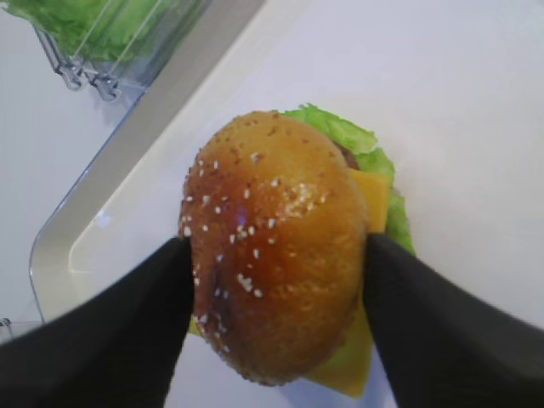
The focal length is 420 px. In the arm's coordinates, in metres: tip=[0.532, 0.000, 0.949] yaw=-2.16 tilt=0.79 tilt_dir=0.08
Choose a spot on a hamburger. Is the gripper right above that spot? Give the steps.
Hamburger: at (274, 246)
Where the gripper would land: (276, 280)
Gap right in the picture ≈ 0.008 m
Gap up in the picture ≈ 0.009 m
Picture right, in the arm's axes = (cos(yaw), sin(yaw)) = (cos(-2.16), sin(-2.16)) = (-0.556, -0.831)
Picture up, in the arm's axes = (-sin(yaw), cos(yaw)) = (0.831, -0.556)
Move = gap right × picture right + gap up × picture up = 0.008 × (-0.556, -0.831) + 0.009 × (0.831, -0.556) = (0.003, -0.012) m
Goal = tip + move = (0.532, 0.000) + (0.003, -0.012) = (0.535, -0.012) m
Length of the move = √(0.003² + (-0.012)²) = 0.012 m
Lined up (within 0.02 m)? 0.012 < 0.02, so yes
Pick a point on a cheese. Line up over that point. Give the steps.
Cheese: at (354, 357)
Where the gripper would land: (276, 280)
Gap right in the picture ≈ 0.006 m
Gap up in the picture ≈ -0.026 m
Picture right, in the arm's axes = (cos(yaw), sin(yaw)) = (cos(-2.16), sin(-2.16)) = (-0.556, -0.831)
Picture up, in the arm's axes = (-sin(yaw), cos(yaw)) = (0.831, -0.556)
Move = gap right × picture right + gap up × picture up = 0.006 × (-0.556, -0.831) + (-0.026) × (0.831, -0.556) = (-0.025, 0.009) m
Goal = tip + move = (0.532, 0.000) + (-0.025, 0.009) = (0.507, 0.009) m
Length of the move = √((-0.025)² + 0.009²) = 0.027 m
Lined up already (within 0.02 m)? 0.027 ≥ 0.02, so no
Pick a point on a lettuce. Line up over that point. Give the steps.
Lettuce: at (362, 145)
Where the gripper would land: (276, 280)
Gap right in the picture ≈ 0.011 m
Gap up in the picture ≈ 0.054 m
Picture right, in the arm's axes = (cos(yaw), sin(yaw)) = (cos(-2.16), sin(-2.16)) = (-0.556, -0.831)
Picture up, in the arm's axes = (-sin(yaw), cos(yaw)) = (0.831, -0.556)
Move = gap right × picture right + gap up × picture up = 0.011 × (-0.556, -0.831) + 0.054 × (0.831, -0.556) = (0.039, -0.039) m
Goal = tip + move = (0.532, 0.000) + (0.039, -0.039) = (0.571, -0.039) m
Length of the move = √(0.039² + (-0.039)²) = 0.055 m
Lined up already (within 0.02 m)? 0.055 ≥ 0.02, so no
